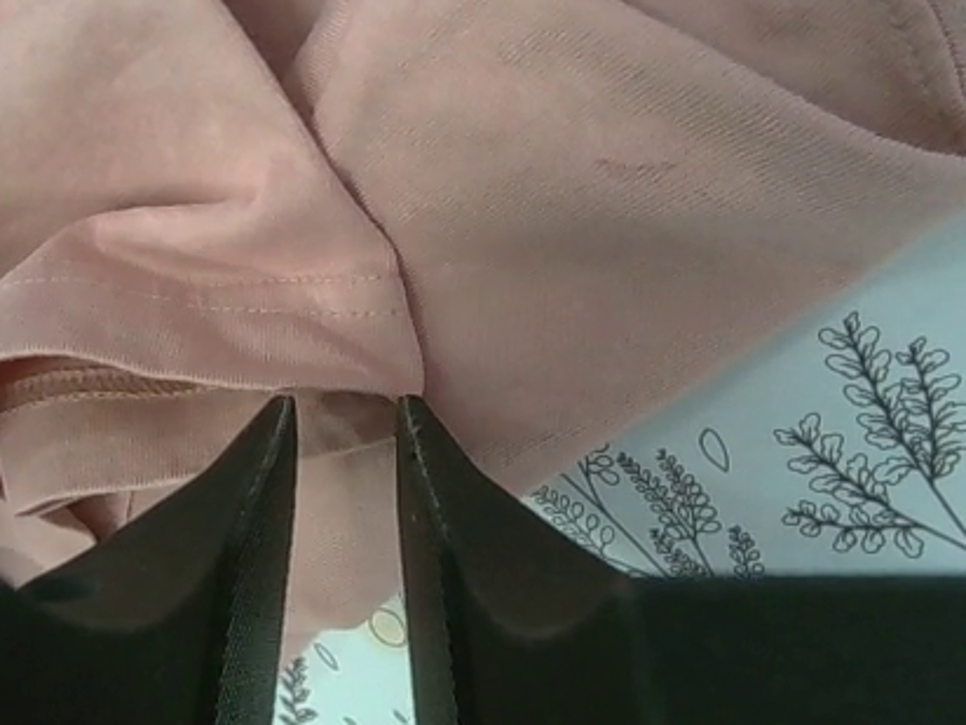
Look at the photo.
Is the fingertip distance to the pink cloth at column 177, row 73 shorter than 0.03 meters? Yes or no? no
